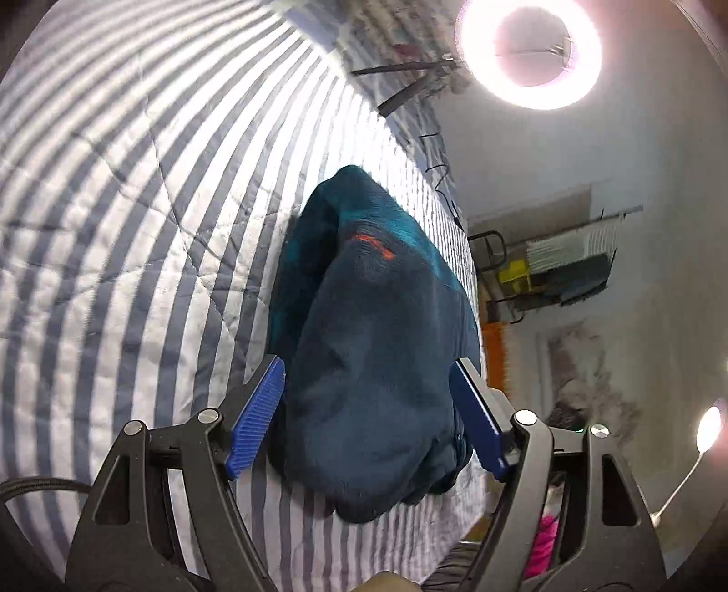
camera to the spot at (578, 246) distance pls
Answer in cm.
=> Around 182.1 centimetres.
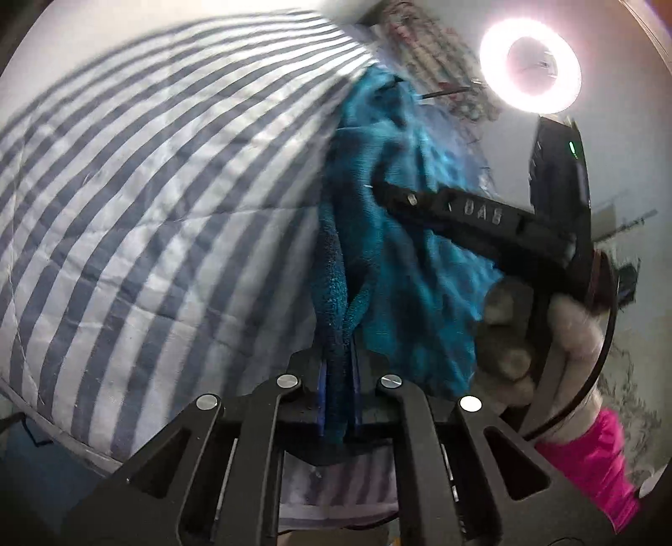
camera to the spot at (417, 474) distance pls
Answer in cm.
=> Around 4.3 centimetres.
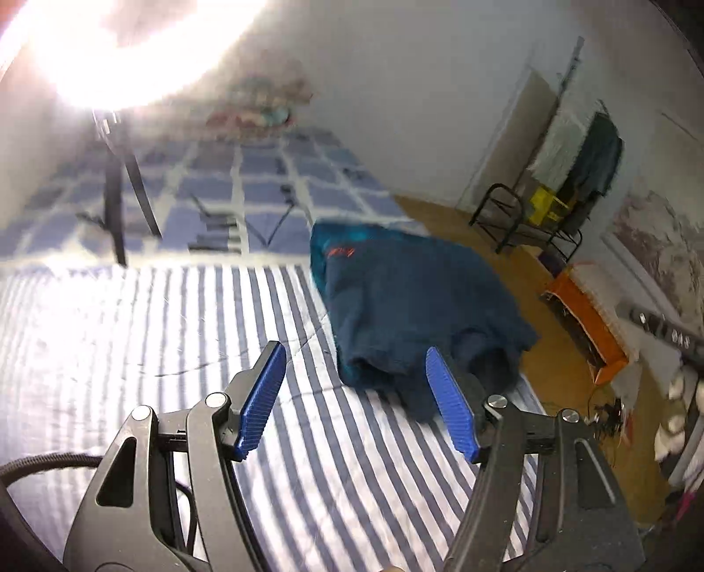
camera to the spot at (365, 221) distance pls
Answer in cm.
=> Around 54.5 centimetres.
